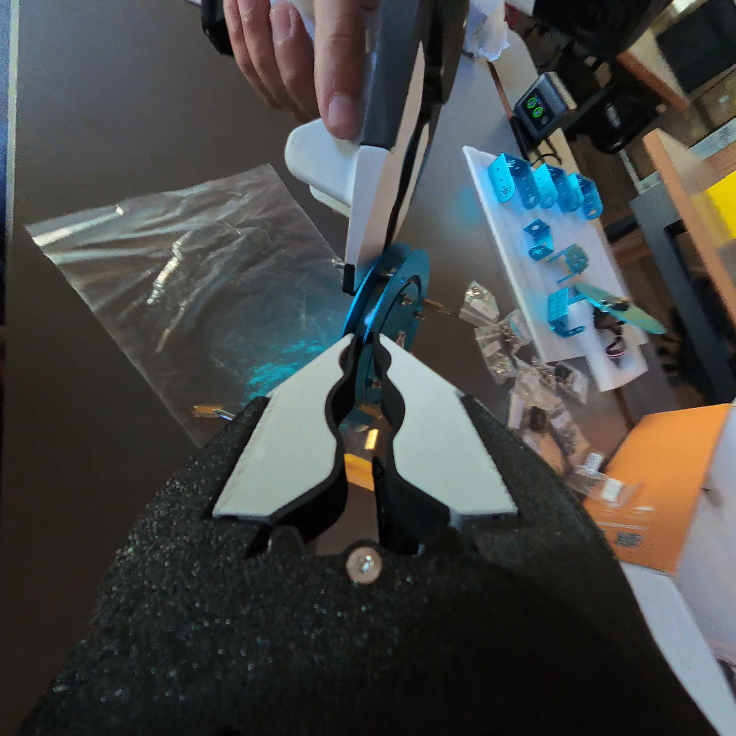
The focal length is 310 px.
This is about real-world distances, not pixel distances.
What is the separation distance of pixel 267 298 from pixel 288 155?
0.106m

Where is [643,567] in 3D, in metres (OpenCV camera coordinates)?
(0.201, 0.146, 0.226)

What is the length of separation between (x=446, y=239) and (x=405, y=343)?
0.698 feet

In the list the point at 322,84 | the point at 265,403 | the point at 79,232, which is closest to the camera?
the point at 265,403

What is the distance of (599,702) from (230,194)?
311mm

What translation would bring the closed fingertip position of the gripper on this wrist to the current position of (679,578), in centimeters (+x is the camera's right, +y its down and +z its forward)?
(28.2, 20.6, 12.7)

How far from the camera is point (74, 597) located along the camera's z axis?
14.9 centimetres

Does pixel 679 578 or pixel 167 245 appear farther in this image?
pixel 679 578

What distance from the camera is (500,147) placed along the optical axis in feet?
1.568

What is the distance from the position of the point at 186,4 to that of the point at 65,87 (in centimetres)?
15.8

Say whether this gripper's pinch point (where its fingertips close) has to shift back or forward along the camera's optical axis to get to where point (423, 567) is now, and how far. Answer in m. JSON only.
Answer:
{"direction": "back", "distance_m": 0.101}

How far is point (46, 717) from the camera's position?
0.040m

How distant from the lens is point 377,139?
12.8cm

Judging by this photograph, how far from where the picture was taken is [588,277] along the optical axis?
475 mm

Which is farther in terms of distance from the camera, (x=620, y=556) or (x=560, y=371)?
(x=560, y=371)

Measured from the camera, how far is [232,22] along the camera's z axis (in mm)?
150

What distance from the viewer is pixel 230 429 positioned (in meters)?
0.084

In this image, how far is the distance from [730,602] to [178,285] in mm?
541

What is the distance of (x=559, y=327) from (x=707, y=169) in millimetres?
1436

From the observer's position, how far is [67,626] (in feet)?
0.478

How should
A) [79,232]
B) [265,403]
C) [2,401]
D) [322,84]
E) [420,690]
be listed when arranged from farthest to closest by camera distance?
[79,232]
[2,401]
[322,84]
[265,403]
[420,690]

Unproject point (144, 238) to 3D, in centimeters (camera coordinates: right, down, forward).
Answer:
(-15.2, -8.8, 21.1)

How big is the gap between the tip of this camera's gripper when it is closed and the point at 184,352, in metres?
0.128

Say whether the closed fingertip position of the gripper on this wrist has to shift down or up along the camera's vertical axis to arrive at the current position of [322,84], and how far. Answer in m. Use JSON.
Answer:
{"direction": "up", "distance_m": 0.105}

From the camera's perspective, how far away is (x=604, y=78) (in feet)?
6.618

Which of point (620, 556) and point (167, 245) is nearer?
point (167, 245)

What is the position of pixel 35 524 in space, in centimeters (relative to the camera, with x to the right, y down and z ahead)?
(-16.2, 7.6, 15.1)
